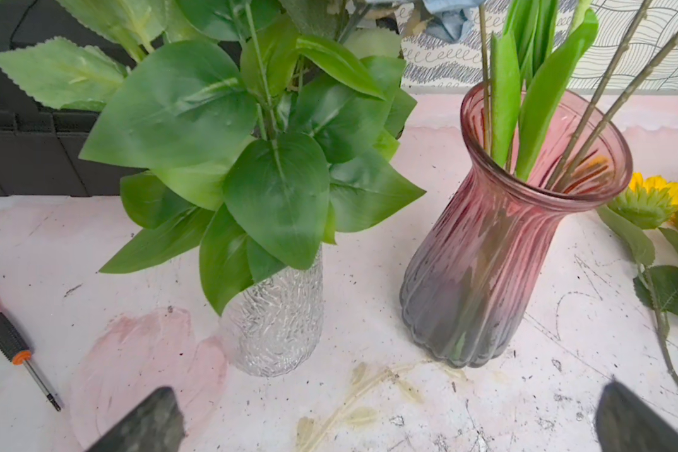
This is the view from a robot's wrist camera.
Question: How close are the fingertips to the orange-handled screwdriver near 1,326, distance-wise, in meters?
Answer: About 0.375 meters.

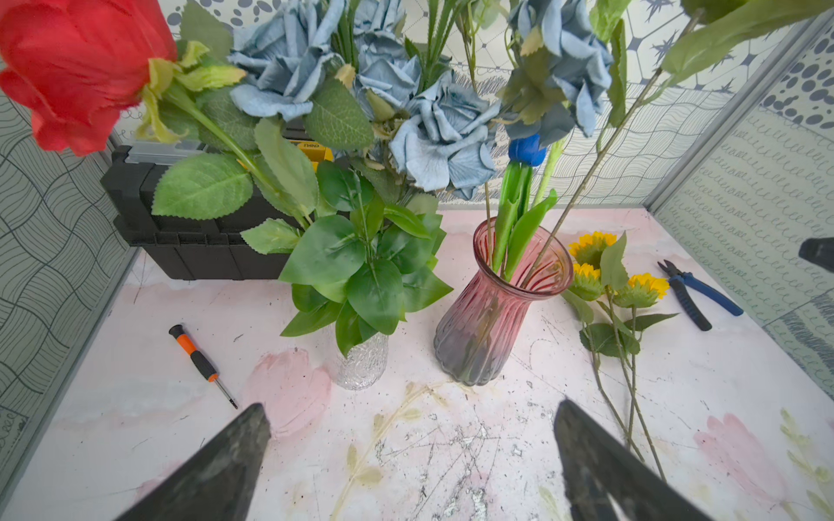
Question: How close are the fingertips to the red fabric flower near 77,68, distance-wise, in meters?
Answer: About 0.161 meters.

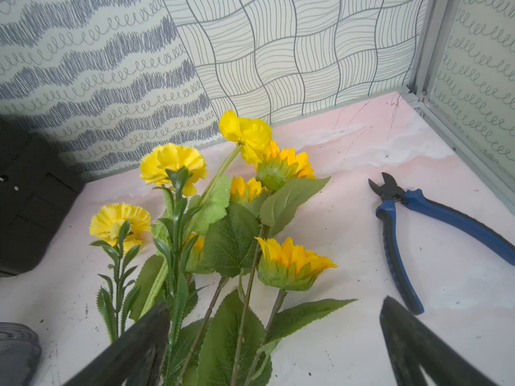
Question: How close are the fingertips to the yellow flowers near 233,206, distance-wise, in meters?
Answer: About 0.161 meters.

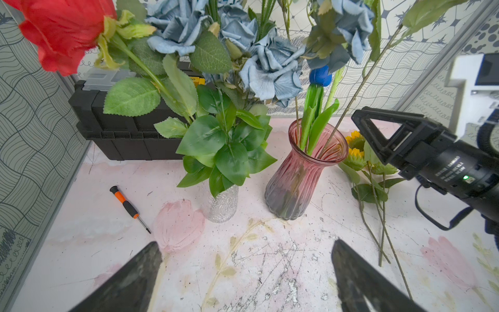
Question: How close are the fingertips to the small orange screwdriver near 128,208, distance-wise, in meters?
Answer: About 0.392 meters.

